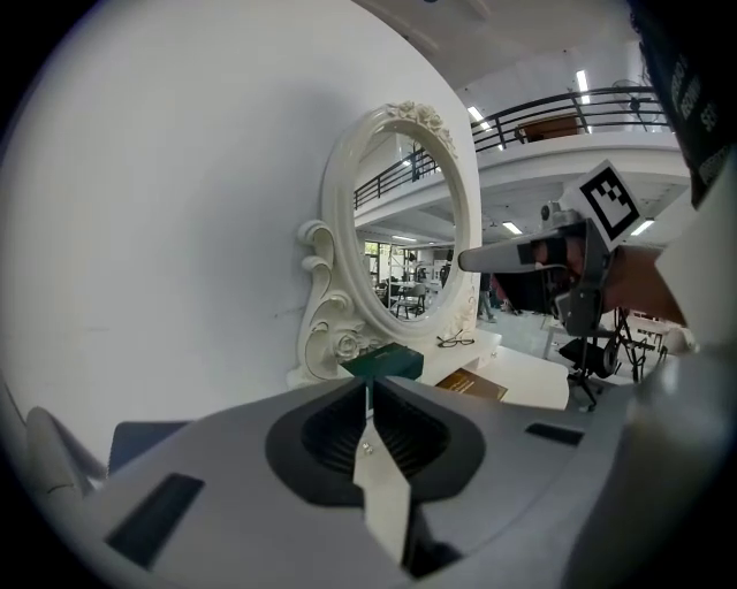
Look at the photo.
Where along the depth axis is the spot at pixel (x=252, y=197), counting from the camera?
24.7 cm
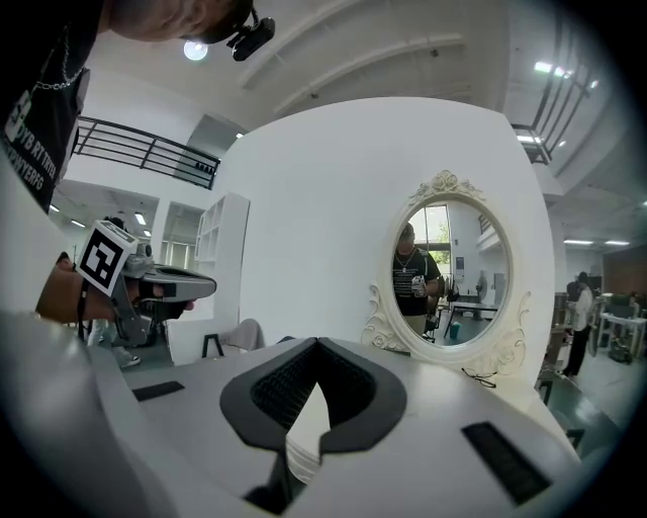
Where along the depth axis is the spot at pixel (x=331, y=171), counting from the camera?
82.5 cm
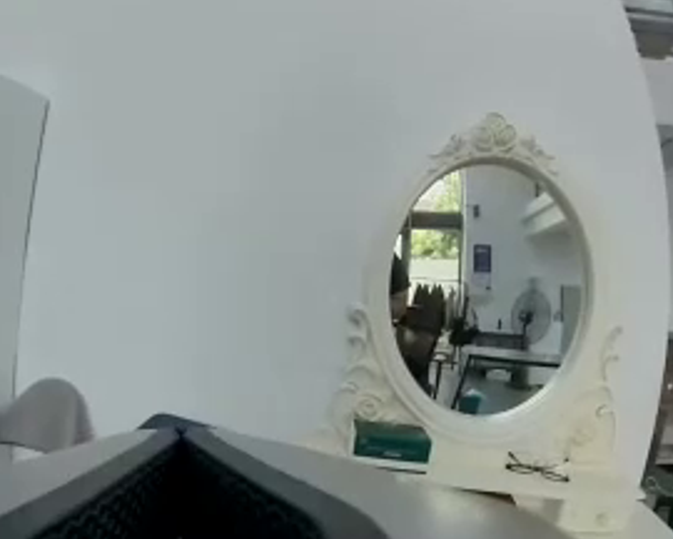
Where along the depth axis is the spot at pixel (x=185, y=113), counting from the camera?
101.1 cm
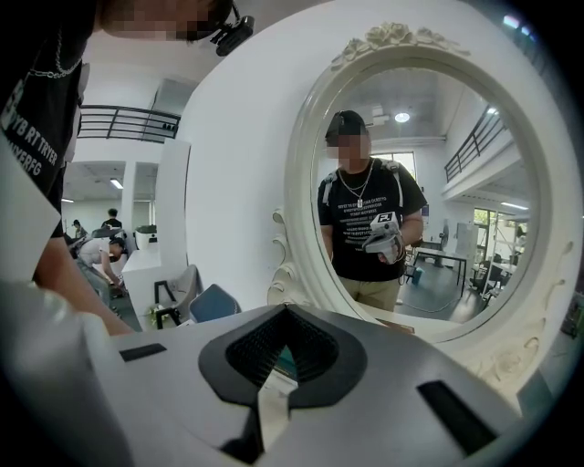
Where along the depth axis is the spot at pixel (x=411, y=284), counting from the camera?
227.5 cm
